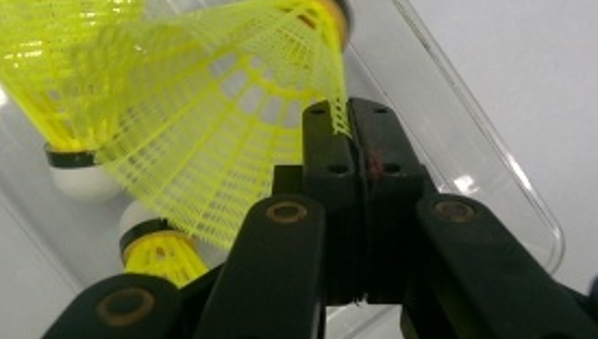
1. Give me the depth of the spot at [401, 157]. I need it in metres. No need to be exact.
0.09 m.
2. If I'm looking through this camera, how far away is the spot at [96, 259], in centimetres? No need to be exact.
20 cm.
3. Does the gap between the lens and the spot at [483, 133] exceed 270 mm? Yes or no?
No.
